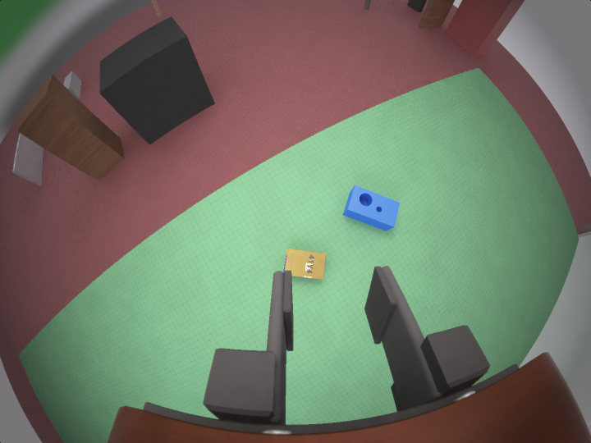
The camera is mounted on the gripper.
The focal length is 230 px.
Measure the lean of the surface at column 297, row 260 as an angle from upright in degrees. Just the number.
90
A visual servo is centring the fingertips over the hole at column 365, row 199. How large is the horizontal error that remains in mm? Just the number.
148
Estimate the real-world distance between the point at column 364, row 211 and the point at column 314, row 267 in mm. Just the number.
112
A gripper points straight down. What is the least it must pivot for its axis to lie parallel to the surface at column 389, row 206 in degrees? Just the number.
90
